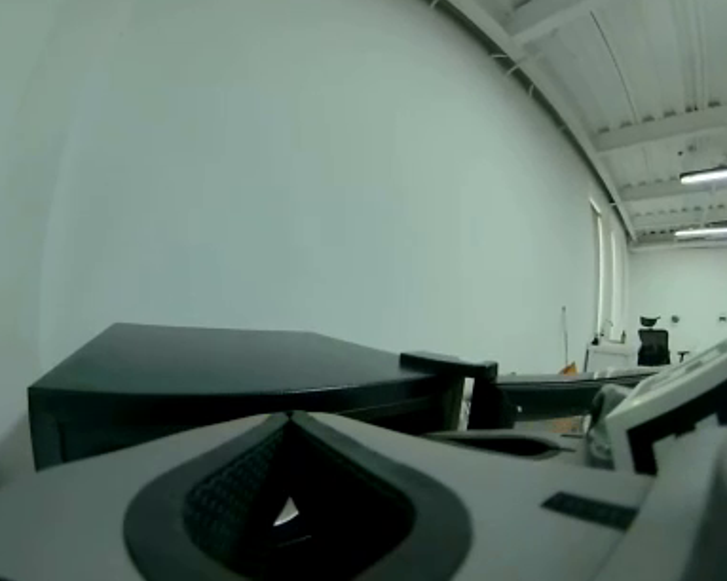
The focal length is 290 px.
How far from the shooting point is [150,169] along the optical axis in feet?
1.501

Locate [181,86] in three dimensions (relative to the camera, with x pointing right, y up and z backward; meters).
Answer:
(-0.396, 0.483, -0.480)

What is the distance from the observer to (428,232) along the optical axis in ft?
3.167

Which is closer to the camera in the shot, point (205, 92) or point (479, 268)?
point (205, 92)

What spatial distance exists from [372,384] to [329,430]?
0.394ft

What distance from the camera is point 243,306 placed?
59.8cm

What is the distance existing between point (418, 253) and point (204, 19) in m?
0.934

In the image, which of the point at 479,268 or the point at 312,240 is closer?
the point at 312,240

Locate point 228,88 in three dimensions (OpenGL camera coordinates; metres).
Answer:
(-0.305, 0.503, -0.552)

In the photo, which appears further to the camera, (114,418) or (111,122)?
(111,122)

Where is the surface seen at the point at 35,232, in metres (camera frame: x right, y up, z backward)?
(-0.592, 0.105, -0.300)

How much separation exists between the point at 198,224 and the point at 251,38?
562 millimetres

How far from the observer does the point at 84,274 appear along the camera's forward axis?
15.15 inches

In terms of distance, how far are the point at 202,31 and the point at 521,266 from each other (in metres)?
1.577

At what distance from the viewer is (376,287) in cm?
83.2

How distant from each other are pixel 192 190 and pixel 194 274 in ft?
0.609

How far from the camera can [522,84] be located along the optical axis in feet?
5.389

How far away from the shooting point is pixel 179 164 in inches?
19.47

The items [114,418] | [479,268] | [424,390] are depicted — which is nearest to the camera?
[114,418]

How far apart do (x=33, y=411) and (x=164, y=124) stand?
63.9 centimetres

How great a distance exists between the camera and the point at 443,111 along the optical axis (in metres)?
1.051

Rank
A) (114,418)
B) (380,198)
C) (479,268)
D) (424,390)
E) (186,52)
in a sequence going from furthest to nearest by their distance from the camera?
(479,268), (380,198), (186,52), (424,390), (114,418)

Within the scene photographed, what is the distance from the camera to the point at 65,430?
0.089m
